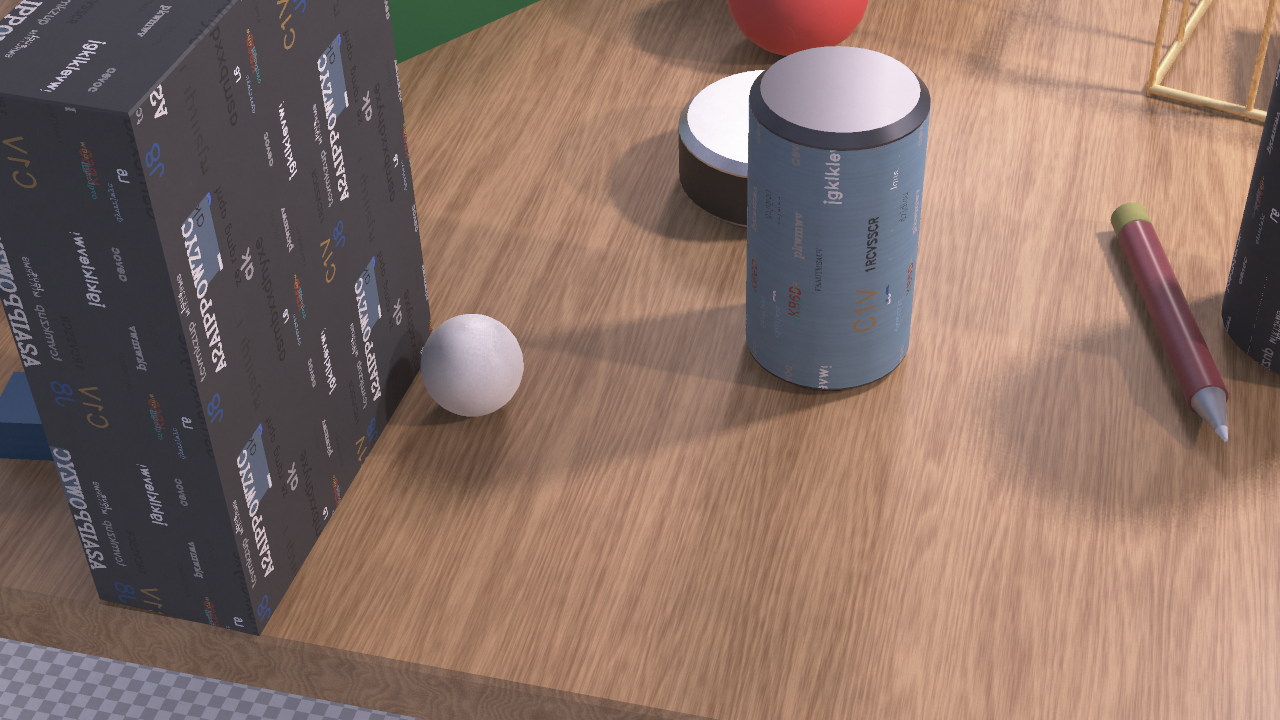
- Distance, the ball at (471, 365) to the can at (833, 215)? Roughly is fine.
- 147 millimetres
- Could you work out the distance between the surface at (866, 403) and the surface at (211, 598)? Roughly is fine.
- 260 millimetres
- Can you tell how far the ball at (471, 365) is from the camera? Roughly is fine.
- 687 millimetres
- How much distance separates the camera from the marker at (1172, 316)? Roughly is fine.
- 726 millimetres
